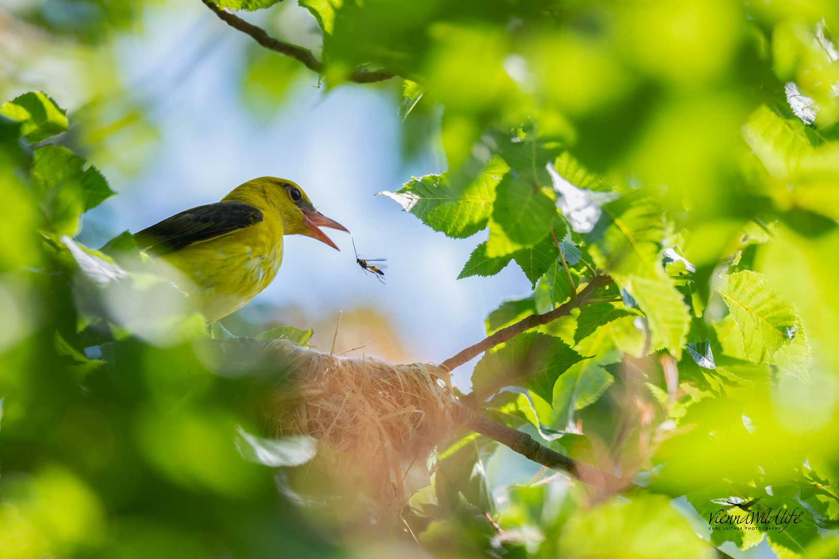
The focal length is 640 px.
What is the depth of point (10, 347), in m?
0.146
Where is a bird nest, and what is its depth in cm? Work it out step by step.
Pixel: (361, 426)
Edge pixels: (263, 357), (433, 463)
Span in the image = √((433 - 263)² + (463 - 357)²) = 200 px
True span ≈ 9.0 cm
Distance = focal length · true span / span in the image = 640 · 9.0 / 200 = 28.8 cm
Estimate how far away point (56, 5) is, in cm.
36.1
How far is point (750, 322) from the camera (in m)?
0.229
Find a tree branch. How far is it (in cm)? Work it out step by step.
Pixel: (523, 326)
Edge pixels: (441, 366), (611, 279)
Span in the image = √((611 - 441)² + (366 - 279)²) = 191 px
True span ≈ 8.6 cm
Distance = focal length · true span / span in the image = 640 · 8.6 / 191 = 28.8 cm
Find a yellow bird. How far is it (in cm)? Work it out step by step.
Pixel: (233, 242)
Edge pixels: (164, 274), (314, 207)
Span in the image = √((314 - 164)² + (274 - 207)²) = 164 px
True span ≈ 9.6 cm
Distance = focal length · true span / span in the image = 640 · 9.6 / 164 = 37.5 cm
